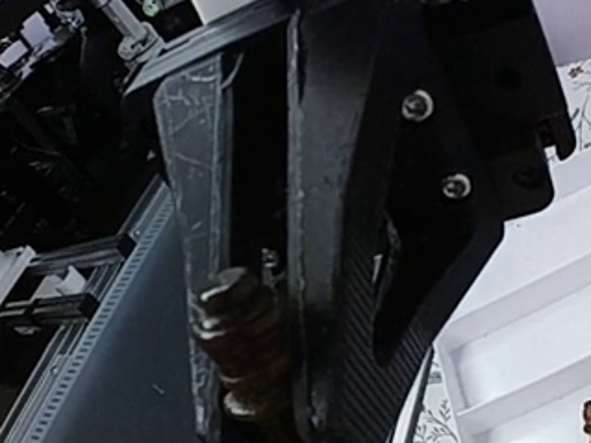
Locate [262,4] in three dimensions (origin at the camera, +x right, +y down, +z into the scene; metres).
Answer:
(-0.008, -0.051, 0.143)

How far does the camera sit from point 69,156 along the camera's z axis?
347.3 cm

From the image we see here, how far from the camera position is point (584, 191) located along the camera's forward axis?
502 mm

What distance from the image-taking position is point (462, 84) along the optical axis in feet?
0.47

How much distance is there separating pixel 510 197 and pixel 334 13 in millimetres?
65

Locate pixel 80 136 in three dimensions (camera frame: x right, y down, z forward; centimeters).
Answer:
(-129.7, -50.6, 363.8)

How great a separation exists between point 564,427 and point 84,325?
2.122 feet

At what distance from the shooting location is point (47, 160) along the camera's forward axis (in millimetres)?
3375

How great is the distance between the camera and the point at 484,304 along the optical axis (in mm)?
451

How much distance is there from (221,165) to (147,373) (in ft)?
1.95

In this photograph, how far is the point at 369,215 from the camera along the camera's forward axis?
10.3 centimetres

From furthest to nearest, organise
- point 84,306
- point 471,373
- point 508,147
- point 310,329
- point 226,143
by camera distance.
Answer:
1. point 84,306
2. point 471,373
3. point 508,147
4. point 226,143
5. point 310,329

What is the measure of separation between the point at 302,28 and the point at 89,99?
12.678 ft

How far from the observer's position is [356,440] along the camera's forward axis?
9.1cm

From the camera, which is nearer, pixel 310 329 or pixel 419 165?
pixel 310 329

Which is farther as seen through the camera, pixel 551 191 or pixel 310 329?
pixel 551 191

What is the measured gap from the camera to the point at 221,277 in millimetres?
90

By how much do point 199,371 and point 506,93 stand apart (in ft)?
0.31

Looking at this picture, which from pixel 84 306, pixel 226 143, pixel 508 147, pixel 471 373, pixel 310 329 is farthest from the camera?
pixel 84 306

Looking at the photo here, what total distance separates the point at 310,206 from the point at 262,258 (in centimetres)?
1.3

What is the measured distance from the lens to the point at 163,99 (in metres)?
0.14

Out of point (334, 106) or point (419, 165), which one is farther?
point (419, 165)

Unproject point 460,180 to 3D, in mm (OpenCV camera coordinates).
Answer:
(35, -9, 132)
